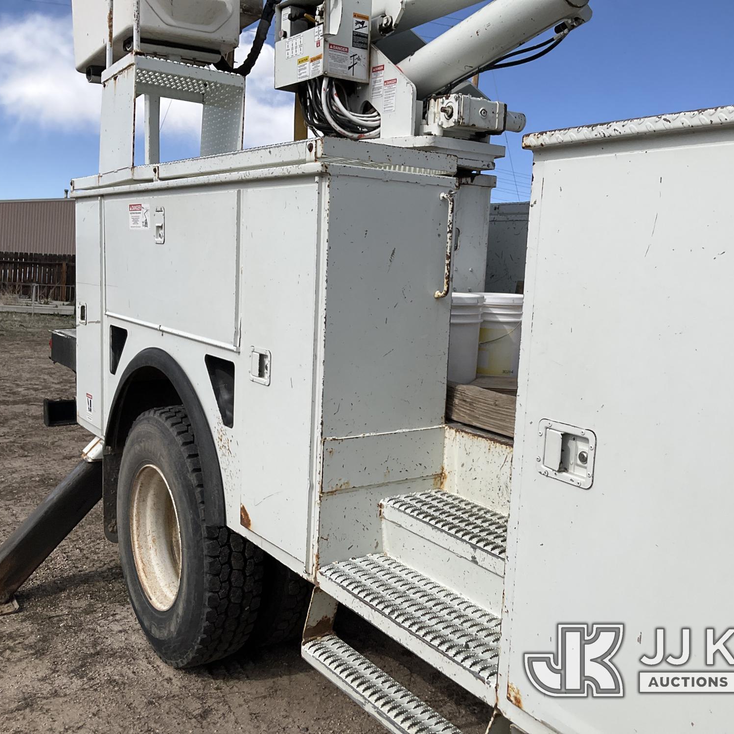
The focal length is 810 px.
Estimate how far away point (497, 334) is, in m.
2.918
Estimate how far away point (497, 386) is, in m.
2.885
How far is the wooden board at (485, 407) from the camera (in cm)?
253.5
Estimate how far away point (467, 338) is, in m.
2.793
